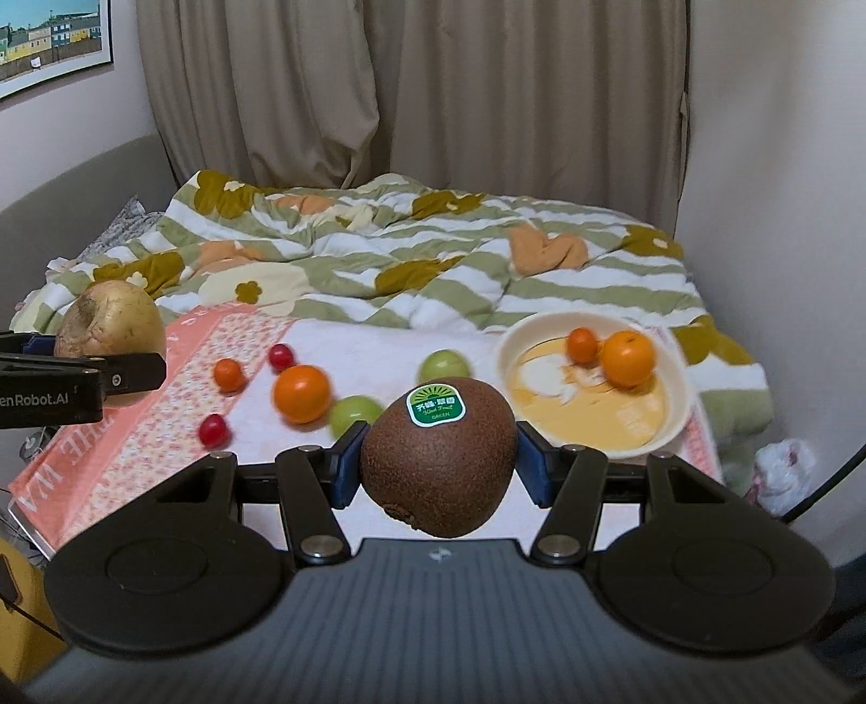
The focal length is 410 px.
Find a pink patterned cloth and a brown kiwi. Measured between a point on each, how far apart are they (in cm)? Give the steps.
Pink patterned cloth: at (130, 428), depth: about 34.2 cm
Brown kiwi: at (437, 456), depth: about 10.8 cm
Gap in the image plane: about 34.7 cm
Depth gap = 34.2 - 10.8 = 23.4 cm
Distance = sqrt(gap in the image plane^2 + depth gap^2) = sqrt(34.7^2 + 23.4^2) = 41.9 cm
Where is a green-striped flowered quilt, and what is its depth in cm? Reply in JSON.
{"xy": [379, 255], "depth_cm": 96.7}
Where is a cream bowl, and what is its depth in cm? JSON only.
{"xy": [677, 390], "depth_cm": 34.6}
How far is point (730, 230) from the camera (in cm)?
87.3
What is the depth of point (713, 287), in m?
0.990
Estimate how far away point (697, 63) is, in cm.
88.0
